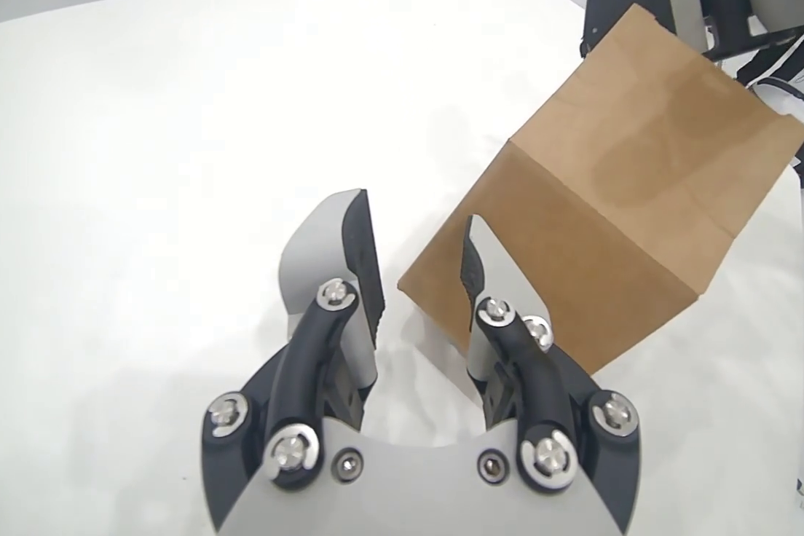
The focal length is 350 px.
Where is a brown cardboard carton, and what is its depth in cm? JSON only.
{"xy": [620, 198], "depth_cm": 11.7}
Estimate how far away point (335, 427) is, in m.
0.063
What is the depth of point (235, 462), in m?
0.062
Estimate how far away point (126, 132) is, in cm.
20.1
